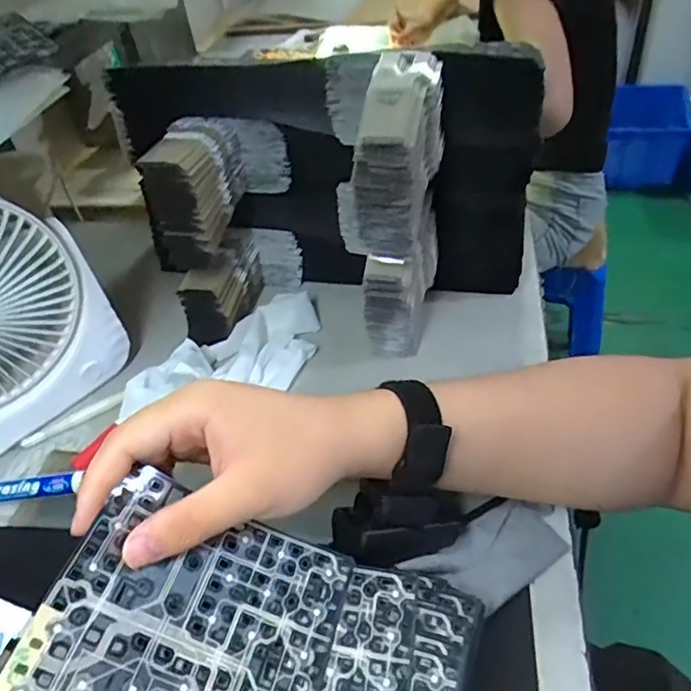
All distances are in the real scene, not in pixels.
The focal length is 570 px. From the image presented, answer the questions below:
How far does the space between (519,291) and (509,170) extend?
116mm

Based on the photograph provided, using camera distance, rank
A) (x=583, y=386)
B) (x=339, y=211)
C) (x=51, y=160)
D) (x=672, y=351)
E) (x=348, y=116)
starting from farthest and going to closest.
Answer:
(x=672, y=351), (x=51, y=160), (x=339, y=211), (x=348, y=116), (x=583, y=386)

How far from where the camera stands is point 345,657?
0.26 m

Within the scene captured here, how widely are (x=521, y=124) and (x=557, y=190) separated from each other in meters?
0.74

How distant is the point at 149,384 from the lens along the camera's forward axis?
0.46 m

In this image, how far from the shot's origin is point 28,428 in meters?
0.46

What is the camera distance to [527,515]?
36.0cm

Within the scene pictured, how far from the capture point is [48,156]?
796mm

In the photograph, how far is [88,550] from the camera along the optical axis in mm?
245

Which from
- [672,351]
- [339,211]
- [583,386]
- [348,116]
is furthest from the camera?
[672,351]

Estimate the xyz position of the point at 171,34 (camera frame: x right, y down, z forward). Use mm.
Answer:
(-334, -595, 1097)

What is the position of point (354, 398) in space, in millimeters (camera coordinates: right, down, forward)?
(5, 28, 306)

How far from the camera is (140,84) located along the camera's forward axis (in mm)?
484

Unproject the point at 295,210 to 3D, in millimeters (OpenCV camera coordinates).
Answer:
(-45, -122, 520)

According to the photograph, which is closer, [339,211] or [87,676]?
[87,676]

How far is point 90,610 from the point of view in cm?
23.7

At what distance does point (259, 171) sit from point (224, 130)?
0.04 meters

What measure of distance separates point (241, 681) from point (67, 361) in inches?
12.45

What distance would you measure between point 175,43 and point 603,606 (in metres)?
1.15

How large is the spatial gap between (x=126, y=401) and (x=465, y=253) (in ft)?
1.03

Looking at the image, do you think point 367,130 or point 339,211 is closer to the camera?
point 367,130

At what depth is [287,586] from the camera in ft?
0.89

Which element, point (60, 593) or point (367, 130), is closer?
point (60, 593)
